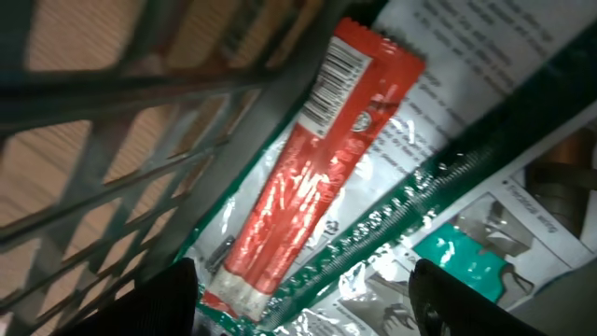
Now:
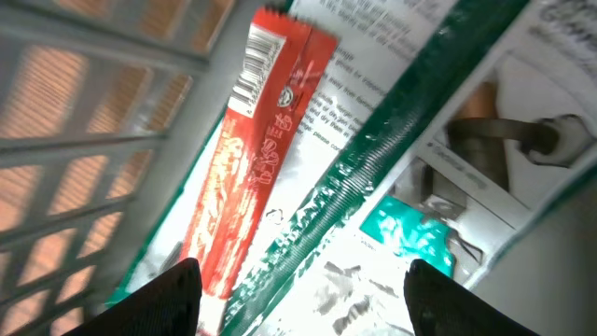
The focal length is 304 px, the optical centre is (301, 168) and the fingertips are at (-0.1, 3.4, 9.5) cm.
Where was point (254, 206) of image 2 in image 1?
[310, 219]
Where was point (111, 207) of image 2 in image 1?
[169, 206]
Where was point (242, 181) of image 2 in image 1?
[303, 197]
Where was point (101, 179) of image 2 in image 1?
[167, 188]
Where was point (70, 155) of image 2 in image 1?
[150, 180]
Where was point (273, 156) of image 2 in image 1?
[339, 178]
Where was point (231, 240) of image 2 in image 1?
[284, 246]
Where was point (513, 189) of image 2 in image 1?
[584, 237]
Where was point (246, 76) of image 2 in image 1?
[323, 93]
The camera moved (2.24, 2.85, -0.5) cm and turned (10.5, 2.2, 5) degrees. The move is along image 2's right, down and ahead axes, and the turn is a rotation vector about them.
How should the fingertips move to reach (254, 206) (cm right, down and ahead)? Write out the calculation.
Same point in image 1: (310, 219)
Lens distortion: small
With the camera's turn undone = (310, 219) rotated by (-10.5, -2.2, -5) degrees = (306, 278)
Shift in y = 278 - 206 = 72 px
Pixels from centre = 278 - 168 = 110 px
Depth = (focal length * move down - pixels from centre * move ahead) / shift = (304 * 2.85 - 110 * (-0.5)) / 72 = (866.4 - (-55)) / 72 = 921.4 / 72 = 12.8 cm
Right of the camera = (x - centre x) * depth / focal length = (254 - 301) * 12.8 / 304 = -2.0 cm
Down from the camera = (y - centre y) * depth / focal length = (206 - 168) * 12.8 / 304 = 1.6 cm
From the fingertips = (right, down, depth) - fingertips = (-2.0, 1.6, 12.8) - (-0.1, 3.4, 9.5) = (-1.9, -1.8, 3.3) cm
Would closing now pinch that exact spot? no
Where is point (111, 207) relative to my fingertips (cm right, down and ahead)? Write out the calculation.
Same point in image 1: (169, 206)
Lens distortion: small
With the camera's turn undone = (169, 206) rotated by (-10.5, -2.2, -5) degrees = (155, 279)
Shift in y = 279 - 207 = 72 px
Pixels from centre = 279 - 168 = 111 px
Depth = (focal length * move down - pixels from centre * move ahead) / shift = (304 * 2.85 - 111 * (-0.5)) / 72 = (866.4 - (-55.5)) / 72 = 921.9 / 72 = 12.8 cm
Right of the camera = (x - centre x) * depth / focal length = (111 - 301) * 12.8 / 304 = -8.0 cm
Down from the camera = (y - centre y) * depth / focal length = (207 - 168) * 12.8 / 304 = 1.6 cm
From the fingertips = (right, down, depth) - fingertips = (-8.0, 1.6, 12.8) - (-0.1, 3.4, 9.5) = (-7.9, -1.8, 3.3) cm
Would closing now pinch that exact spot? no
